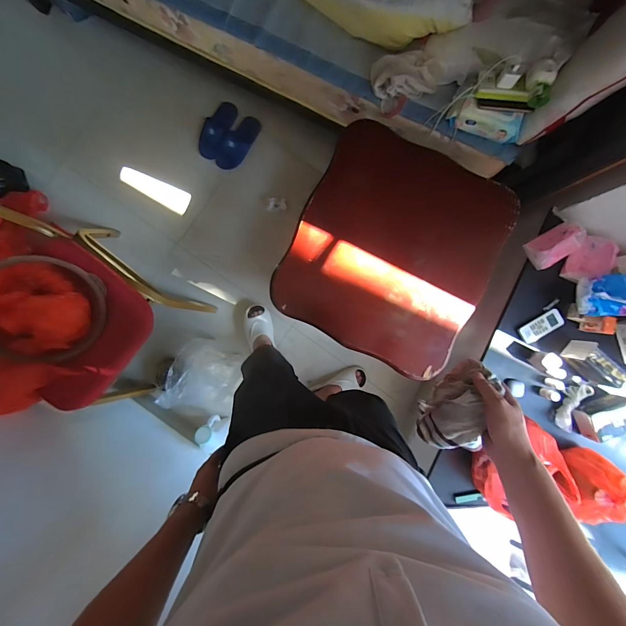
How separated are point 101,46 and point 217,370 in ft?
4.557

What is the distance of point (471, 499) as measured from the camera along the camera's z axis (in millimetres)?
1011

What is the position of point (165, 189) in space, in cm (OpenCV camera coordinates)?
(-63.0, -52.9, 136.1)

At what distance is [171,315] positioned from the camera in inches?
50.85

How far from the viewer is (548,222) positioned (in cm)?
101.8

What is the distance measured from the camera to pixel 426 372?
85.6 cm

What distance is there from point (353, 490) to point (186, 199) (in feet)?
4.497

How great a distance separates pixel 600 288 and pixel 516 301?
203 millimetres

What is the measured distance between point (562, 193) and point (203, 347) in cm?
135.8

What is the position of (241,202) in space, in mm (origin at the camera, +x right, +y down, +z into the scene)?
(-304, -473, 1366)

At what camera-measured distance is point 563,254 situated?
3.166ft

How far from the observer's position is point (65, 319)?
0.871 meters

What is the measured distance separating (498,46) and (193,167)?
3.693 feet

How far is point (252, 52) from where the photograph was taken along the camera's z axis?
100.1cm

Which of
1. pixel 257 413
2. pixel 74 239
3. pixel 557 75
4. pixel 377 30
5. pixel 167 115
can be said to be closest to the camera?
pixel 257 413

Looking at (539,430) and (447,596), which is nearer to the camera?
(447,596)

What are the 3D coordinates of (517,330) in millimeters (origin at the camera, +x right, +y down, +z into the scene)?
(646, 53, 1010)

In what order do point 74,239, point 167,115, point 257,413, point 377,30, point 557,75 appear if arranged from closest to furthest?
point 257,413 < point 557,75 < point 377,30 < point 74,239 < point 167,115

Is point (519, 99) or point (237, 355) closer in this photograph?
point (519, 99)

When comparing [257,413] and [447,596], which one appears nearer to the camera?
[447,596]

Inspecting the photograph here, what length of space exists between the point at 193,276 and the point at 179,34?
845 millimetres

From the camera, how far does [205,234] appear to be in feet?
4.546

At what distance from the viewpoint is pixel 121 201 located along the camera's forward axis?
4.479 ft
